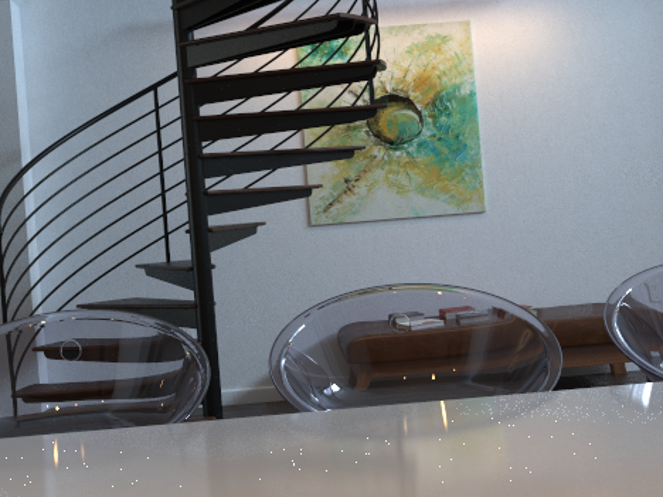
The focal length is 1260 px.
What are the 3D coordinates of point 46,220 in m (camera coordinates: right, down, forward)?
(-1.75, -0.18, 7.70)

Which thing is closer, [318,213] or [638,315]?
[638,315]

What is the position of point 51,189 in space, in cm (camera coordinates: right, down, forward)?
(-172, -37, 769)

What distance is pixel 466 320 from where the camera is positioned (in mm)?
2476

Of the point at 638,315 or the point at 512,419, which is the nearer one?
the point at 512,419

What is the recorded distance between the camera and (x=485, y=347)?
2.44m

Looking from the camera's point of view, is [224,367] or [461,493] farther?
[224,367]

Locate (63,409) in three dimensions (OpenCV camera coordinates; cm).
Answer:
(-52, 31, 245)

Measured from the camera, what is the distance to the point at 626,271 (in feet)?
25.9

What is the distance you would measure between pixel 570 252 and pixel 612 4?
158cm

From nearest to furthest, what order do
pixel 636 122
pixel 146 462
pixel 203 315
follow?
pixel 146 462
pixel 203 315
pixel 636 122

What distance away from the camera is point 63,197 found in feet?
25.3

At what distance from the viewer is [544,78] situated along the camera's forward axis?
7839 mm

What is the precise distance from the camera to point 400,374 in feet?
8.14

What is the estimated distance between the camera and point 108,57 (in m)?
7.68

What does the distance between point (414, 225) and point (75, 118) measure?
220 centimetres

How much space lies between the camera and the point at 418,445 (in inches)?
66.1

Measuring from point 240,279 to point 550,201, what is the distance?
78.5 inches

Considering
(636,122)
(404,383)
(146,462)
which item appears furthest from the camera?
(636,122)

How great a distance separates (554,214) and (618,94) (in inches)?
33.8

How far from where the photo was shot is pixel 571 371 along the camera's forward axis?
789cm

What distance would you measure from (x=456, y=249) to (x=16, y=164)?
2.73m

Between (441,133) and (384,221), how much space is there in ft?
2.14
